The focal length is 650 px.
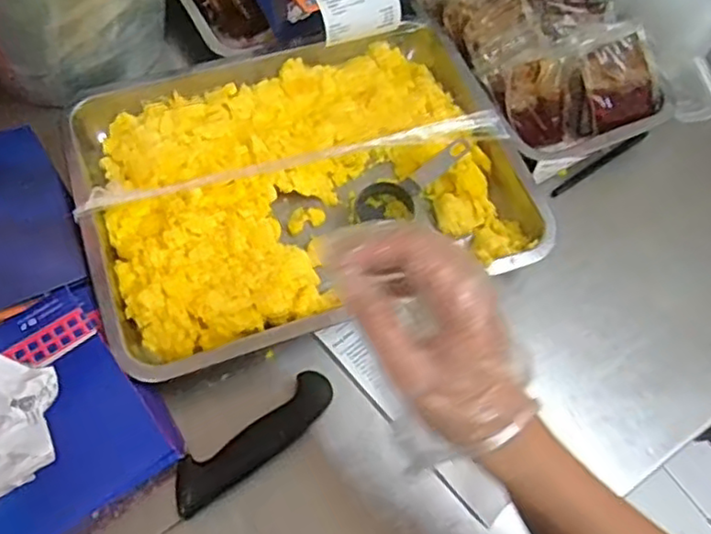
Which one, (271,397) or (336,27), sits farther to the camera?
(336,27)

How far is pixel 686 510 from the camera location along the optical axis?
1435 millimetres

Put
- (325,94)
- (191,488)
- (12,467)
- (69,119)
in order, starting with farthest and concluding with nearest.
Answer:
(325,94) → (69,119) → (191,488) → (12,467)

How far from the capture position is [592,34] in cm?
67.9

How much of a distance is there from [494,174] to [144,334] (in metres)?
0.36

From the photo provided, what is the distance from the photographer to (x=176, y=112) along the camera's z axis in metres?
0.61

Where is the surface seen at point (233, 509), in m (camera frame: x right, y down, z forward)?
(-0.095, 0.185, 0.501)

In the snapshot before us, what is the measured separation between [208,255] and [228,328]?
0.07 meters

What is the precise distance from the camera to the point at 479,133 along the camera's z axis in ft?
2.05

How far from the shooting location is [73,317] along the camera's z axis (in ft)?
1.63

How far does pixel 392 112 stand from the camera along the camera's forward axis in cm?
64.2

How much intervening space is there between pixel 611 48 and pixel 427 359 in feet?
1.58

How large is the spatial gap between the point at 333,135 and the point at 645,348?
1.122ft

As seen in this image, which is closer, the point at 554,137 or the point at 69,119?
the point at 69,119

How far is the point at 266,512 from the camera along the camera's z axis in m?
0.51

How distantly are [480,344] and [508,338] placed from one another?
0.02 m

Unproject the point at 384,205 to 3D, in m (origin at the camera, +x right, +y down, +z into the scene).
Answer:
(0.026, -0.060, 0.620)

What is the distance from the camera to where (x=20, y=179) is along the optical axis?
21.73 inches

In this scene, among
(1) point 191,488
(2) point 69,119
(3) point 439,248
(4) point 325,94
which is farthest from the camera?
(4) point 325,94

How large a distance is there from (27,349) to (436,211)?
377 mm

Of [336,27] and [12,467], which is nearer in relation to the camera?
[12,467]

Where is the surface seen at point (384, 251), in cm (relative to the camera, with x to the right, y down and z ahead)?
(1.4, -0.8, 33.0)

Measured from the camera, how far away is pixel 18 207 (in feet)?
1.77
